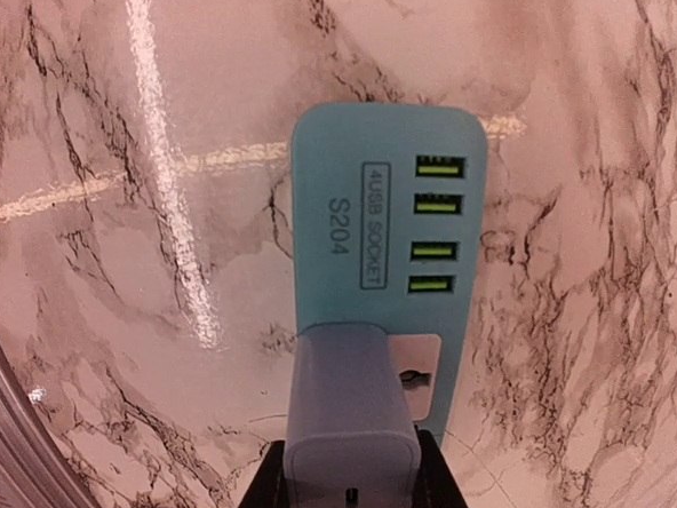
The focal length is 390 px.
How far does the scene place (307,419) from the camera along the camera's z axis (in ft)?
0.24

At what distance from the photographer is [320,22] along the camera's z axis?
105mm

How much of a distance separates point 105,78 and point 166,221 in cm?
5.4

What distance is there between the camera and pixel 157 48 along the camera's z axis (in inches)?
4.13

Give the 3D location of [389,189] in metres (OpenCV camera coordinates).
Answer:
(0.013, -0.016, 0.097)

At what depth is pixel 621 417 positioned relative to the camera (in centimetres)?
17.1

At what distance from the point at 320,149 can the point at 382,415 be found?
2.45 inches

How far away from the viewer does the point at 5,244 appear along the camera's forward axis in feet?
0.41

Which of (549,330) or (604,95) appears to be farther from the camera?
(549,330)

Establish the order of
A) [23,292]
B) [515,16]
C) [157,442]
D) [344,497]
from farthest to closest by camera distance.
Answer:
[157,442], [23,292], [515,16], [344,497]

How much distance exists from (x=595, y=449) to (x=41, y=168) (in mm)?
306

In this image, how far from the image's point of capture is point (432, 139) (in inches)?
3.70

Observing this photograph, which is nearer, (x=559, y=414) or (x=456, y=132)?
(x=456, y=132)

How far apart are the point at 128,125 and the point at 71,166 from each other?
0.03 meters

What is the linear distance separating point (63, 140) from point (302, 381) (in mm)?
116

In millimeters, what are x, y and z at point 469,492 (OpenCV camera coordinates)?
(72, 131, 182)

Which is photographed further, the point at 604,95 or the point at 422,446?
the point at 604,95

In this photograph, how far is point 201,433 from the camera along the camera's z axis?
0.16 m

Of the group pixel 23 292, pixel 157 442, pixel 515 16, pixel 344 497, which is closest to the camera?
pixel 344 497

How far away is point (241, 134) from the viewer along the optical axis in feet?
0.38

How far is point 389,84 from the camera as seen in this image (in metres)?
0.11

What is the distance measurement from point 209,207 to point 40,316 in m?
0.10

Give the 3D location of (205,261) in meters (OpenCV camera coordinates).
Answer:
(-0.046, 0.002, 0.130)
